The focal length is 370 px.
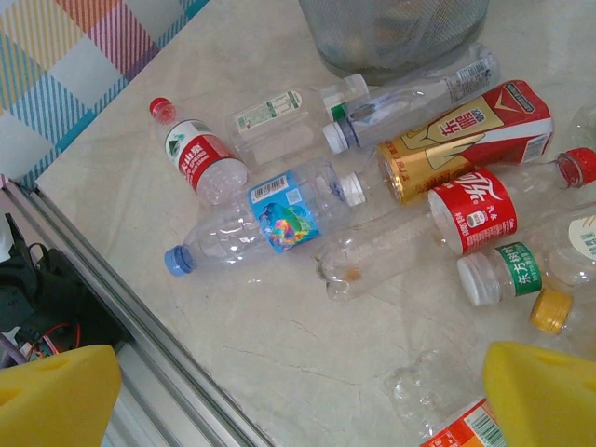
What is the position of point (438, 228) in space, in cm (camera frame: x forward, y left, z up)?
(30.3, -12.0, -0.3)

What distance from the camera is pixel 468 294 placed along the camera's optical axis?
0.295 meters

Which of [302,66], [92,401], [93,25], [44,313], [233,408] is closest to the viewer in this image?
[92,401]

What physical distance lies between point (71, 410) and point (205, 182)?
0.327 m

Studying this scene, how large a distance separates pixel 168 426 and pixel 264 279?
0.166 meters

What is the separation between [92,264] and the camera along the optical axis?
0.472 m

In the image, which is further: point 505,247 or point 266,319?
point 266,319

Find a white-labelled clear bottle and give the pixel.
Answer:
[279,116]

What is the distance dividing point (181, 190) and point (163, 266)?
0.104 metres

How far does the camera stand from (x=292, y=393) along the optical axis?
0.325 meters

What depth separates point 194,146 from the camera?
40.9 centimetres

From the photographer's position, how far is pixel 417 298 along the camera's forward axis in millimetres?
326

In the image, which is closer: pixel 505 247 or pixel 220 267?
pixel 505 247

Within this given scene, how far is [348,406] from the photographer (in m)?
0.306

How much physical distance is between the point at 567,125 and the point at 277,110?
289mm

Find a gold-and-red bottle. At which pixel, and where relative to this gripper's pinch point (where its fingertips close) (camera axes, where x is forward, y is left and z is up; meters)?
(466, 130), offset (0.217, -0.145, 0.115)

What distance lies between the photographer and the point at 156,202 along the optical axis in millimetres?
480

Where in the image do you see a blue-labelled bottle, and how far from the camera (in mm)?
[279,216], 331 mm

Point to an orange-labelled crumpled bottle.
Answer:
(447, 414)

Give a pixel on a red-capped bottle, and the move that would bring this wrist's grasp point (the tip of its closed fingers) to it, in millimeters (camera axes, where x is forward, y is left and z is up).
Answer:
[200,160], offset (304, 102, 105)

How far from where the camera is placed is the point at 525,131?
30.0 centimetres

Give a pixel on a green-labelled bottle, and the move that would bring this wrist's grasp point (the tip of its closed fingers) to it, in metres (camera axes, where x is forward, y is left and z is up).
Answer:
(517,270), offset (0.174, -0.163, 0.001)

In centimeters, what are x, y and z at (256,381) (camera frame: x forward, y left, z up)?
(34.0, 3.5, -14.6)
